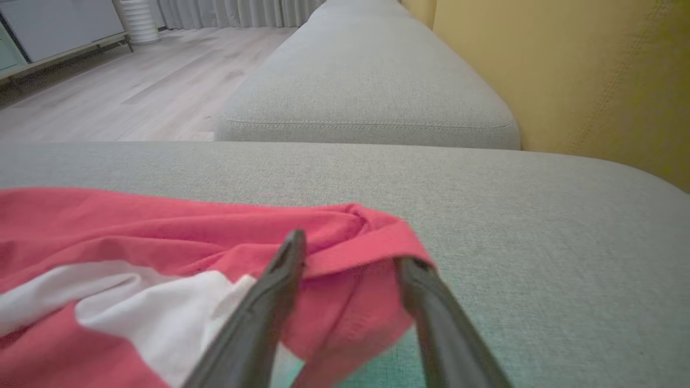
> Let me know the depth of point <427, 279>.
approximately 0.083m
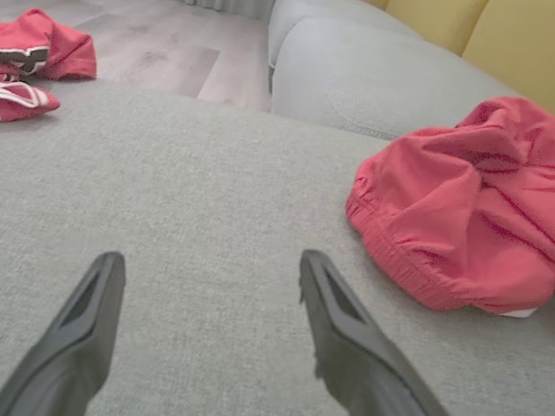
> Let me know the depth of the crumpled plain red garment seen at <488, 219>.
approximately 0.265m
